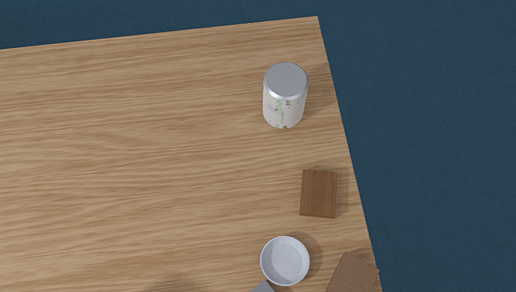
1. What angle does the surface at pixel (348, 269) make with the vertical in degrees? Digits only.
90
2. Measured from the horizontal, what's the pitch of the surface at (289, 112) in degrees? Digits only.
90
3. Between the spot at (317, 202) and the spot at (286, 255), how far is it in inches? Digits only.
4
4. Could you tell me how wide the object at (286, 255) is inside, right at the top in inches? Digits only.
3
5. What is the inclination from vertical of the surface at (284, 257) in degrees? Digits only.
90
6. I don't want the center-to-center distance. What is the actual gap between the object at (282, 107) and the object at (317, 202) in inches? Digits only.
3
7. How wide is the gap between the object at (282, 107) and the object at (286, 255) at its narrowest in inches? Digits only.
8
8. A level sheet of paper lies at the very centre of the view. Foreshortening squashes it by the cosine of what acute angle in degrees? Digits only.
25
